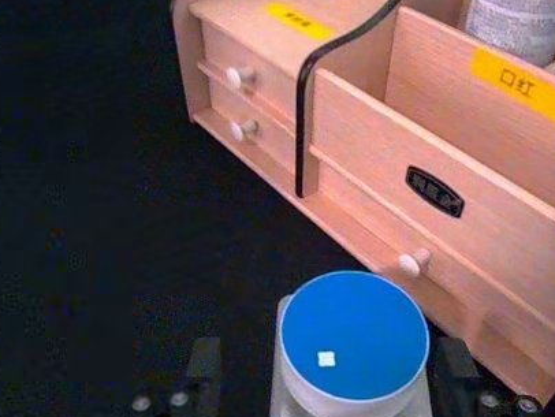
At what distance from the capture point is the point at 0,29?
46.8 centimetres

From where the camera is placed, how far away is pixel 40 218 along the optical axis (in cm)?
31.4

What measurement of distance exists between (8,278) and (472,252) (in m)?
0.229

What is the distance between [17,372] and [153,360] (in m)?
0.060

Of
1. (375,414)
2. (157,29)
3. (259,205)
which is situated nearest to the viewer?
(375,414)

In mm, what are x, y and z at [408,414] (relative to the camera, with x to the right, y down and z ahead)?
(47, 73, 192)

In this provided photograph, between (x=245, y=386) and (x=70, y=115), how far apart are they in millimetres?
241

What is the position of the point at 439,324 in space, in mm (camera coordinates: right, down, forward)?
(77, 55, 254)

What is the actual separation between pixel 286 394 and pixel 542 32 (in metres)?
0.188

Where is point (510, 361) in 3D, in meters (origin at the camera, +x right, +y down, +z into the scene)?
(0.104, 0.068, 0.236)

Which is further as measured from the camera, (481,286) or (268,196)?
(268,196)

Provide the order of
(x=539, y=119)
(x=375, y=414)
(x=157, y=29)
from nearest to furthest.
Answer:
(x=375, y=414) → (x=539, y=119) → (x=157, y=29)

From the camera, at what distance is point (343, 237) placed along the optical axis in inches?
11.42

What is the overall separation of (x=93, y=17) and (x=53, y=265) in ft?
0.933

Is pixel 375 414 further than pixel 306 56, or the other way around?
pixel 306 56

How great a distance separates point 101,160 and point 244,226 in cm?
11.0

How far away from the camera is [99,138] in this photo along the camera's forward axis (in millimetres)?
364

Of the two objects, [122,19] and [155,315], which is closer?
[155,315]

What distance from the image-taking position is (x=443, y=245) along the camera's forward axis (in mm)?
236

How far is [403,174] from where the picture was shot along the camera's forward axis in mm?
237

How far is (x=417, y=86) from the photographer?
0.282 m

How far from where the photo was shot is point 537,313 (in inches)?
8.28

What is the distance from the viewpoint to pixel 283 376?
198 millimetres
